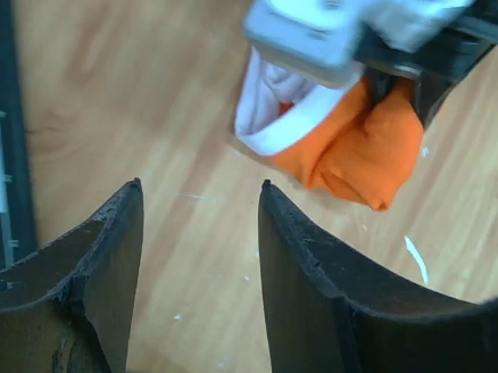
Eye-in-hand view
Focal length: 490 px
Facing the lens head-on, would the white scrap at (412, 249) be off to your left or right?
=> left
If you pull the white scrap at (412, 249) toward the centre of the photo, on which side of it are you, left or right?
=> left
